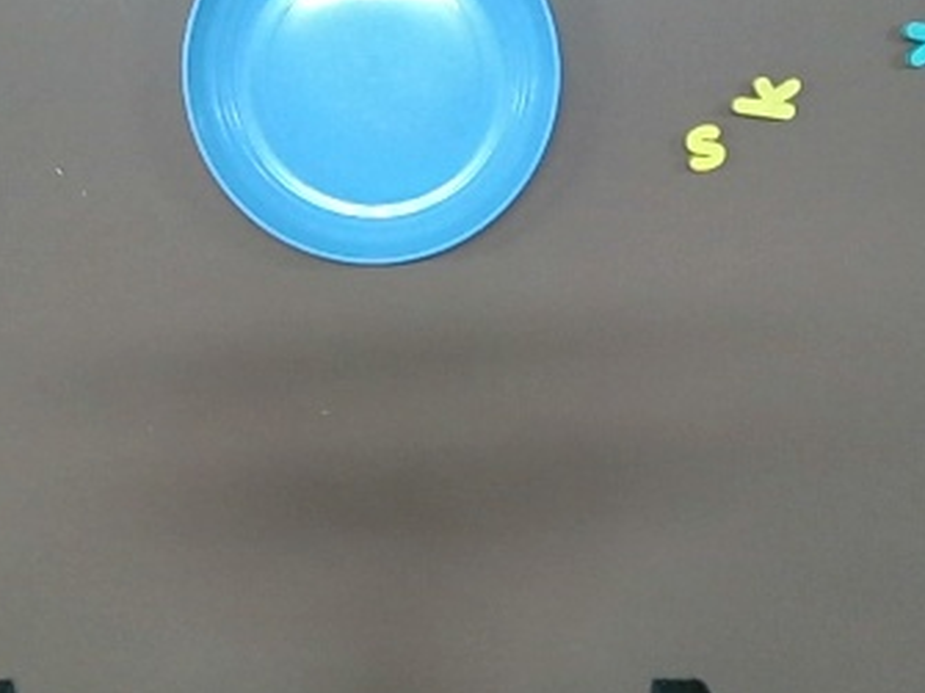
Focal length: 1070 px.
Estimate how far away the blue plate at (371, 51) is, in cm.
56.2
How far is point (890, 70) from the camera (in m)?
0.576
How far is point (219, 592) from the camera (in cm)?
65.2
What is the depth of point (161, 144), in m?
0.593
